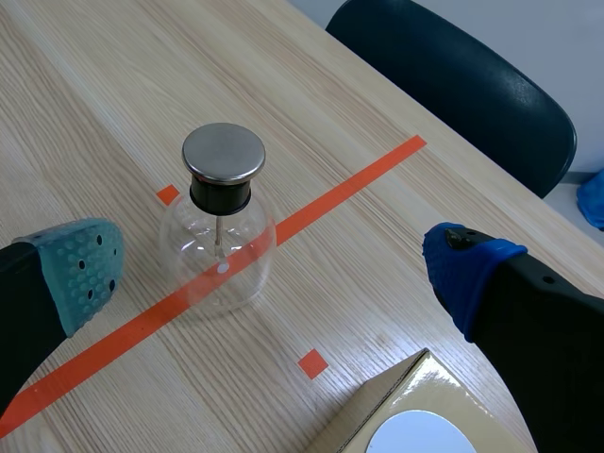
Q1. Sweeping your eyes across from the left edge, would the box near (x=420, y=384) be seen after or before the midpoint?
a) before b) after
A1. b

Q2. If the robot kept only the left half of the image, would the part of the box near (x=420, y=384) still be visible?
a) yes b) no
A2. b

